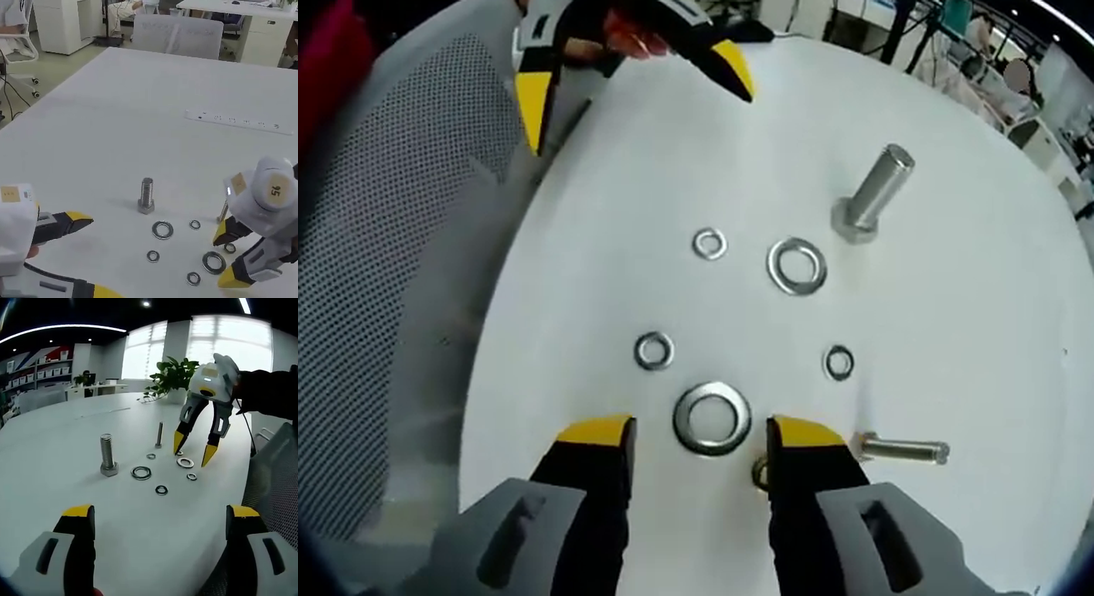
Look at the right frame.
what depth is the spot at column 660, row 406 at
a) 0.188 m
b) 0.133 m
b

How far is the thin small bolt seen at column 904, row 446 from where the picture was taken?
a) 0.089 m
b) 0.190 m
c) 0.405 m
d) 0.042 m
a

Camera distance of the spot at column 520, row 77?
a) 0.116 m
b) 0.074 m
a

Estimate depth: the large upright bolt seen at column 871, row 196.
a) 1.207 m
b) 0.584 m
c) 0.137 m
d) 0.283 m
c

